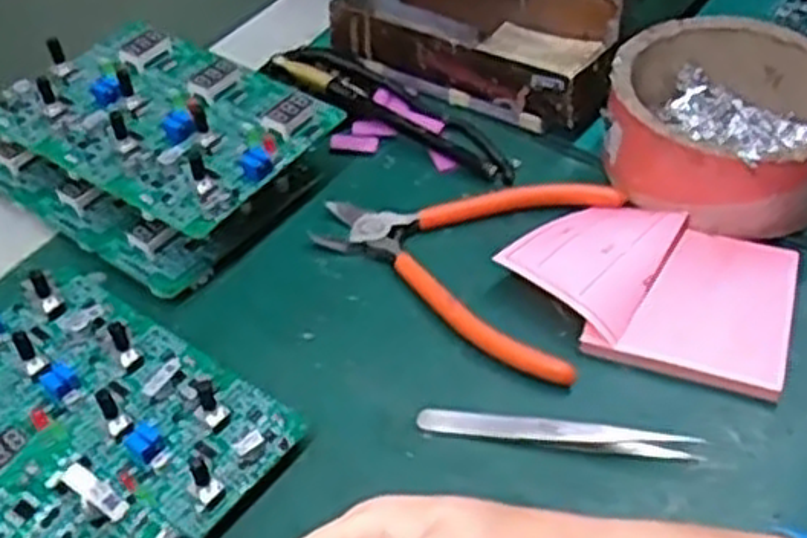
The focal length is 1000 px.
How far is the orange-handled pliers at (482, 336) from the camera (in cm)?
48.5
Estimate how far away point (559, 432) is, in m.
0.400
